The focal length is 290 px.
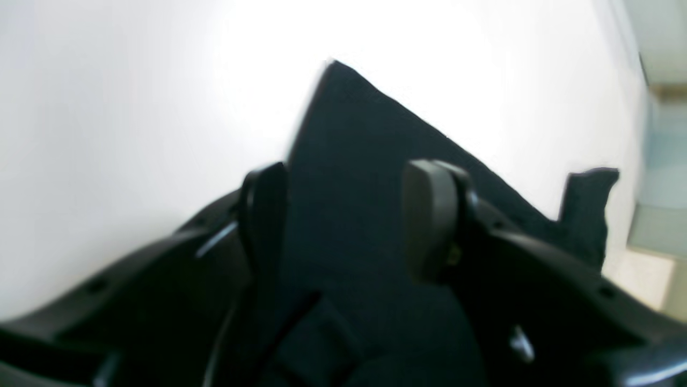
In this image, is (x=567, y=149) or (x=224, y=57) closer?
(x=224, y=57)

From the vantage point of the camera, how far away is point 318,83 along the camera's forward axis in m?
0.202

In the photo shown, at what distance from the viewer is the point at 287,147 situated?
7.66 inches

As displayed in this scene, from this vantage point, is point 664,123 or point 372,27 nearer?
point 372,27

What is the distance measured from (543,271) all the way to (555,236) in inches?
16.24

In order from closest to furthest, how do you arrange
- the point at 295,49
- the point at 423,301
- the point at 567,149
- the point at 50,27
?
the point at 50,27, the point at 295,49, the point at 423,301, the point at 567,149

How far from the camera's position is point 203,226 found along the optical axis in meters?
0.076

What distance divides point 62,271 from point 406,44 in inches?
10.48

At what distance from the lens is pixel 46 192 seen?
0.136 meters

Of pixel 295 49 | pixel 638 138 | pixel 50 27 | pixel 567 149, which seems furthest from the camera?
pixel 638 138

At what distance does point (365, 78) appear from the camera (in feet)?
0.726

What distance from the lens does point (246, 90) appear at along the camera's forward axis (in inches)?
7.01

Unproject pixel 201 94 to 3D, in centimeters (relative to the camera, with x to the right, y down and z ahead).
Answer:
(-8.5, -5.8, 16.6)

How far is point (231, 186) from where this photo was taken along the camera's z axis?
178 mm

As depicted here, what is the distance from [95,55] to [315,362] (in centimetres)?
21.6

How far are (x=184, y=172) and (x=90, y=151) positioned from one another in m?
0.042

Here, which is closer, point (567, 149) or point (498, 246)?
point (498, 246)

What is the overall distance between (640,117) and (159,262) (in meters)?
0.775

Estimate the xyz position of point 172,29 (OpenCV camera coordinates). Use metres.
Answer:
(-0.096, -0.091, 0.157)

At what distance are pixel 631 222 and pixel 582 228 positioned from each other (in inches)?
9.34

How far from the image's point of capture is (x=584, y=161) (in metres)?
0.424

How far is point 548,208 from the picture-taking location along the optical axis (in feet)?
1.253

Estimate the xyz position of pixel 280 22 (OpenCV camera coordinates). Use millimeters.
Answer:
(-44, -111, 186)
